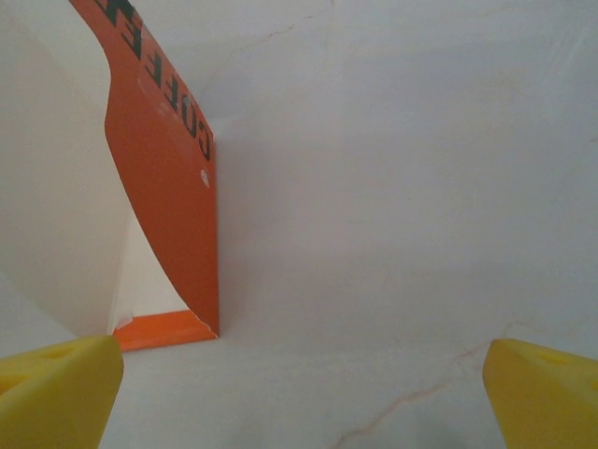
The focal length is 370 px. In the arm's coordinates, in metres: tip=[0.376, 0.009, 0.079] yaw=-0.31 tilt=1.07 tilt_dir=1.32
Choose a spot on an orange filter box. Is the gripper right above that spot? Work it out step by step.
Orange filter box: pixel (173, 196)
Where the gripper would land: (320, 399)
Gap right in the picture ≈ -0.055 m
Gap up in the picture ≈ 0.069 m
Picture right, in the arm's axes = (cos(yaw), sin(yaw)) = (cos(-0.31), sin(-0.31)) = (0.952, -0.305)
Picture up, in the arm's axes = (-sin(yaw), cos(yaw)) = (0.305, 0.952)
Move = gap right × picture right + gap up × picture up = -0.055 × (0.952, -0.305) + 0.069 × (0.305, 0.952) = (-0.031, 0.082) m
Target = tip + move = (0.376, 0.009) + (-0.031, 0.082) = (0.345, 0.091) m
Distance to move = √((-0.031)² + 0.082²) = 0.088 m
Lined up (within 0.02 m)? 0.088 ≥ 0.02, so no
